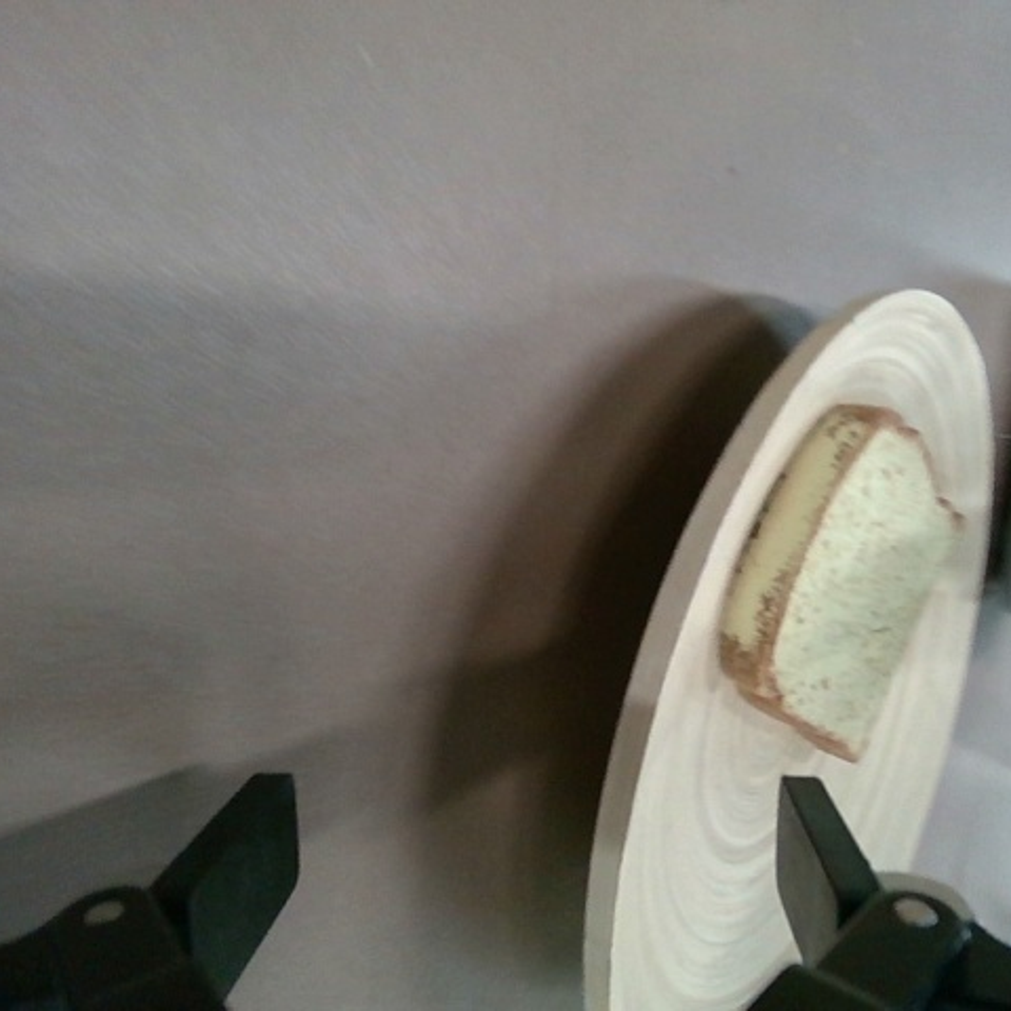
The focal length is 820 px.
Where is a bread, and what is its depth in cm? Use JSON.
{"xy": [845, 552], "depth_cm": 23.6}
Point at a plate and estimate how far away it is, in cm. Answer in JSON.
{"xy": [687, 925], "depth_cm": 24.0}
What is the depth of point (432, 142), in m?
0.157
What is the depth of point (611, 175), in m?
0.199
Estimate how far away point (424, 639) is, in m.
0.179
